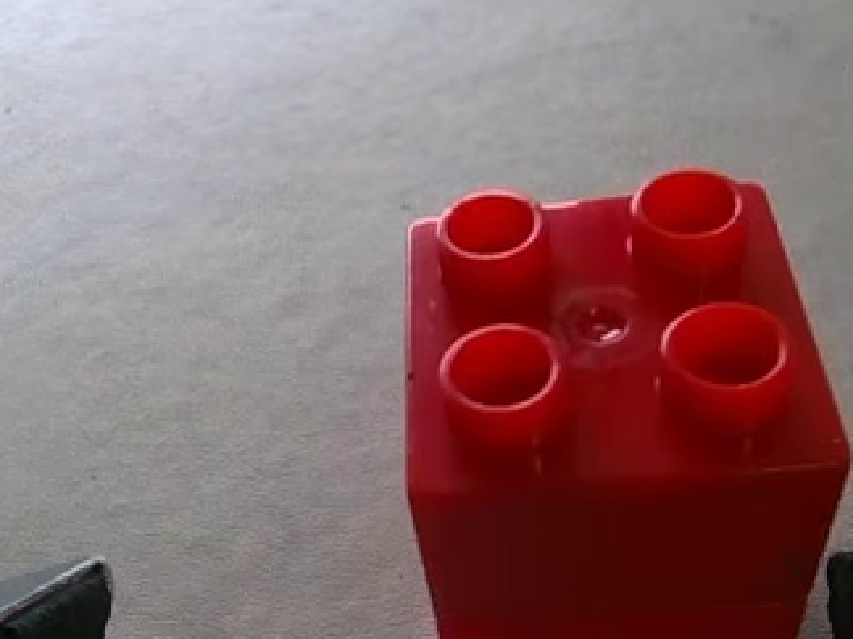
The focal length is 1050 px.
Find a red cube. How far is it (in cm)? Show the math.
Location: (627, 445)
Endpoints: (406, 454), (842, 428)
Apparent size = √((842 - 406)² + (454 - 428)²) = 437 px
Real size ≈ 3.0 cm
Depth = focal length · real size / apparent size = 1050 · 3.0 / 437 = 7.2 cm
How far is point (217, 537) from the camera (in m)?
0.121
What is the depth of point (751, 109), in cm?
15.6
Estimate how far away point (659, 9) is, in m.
0.176
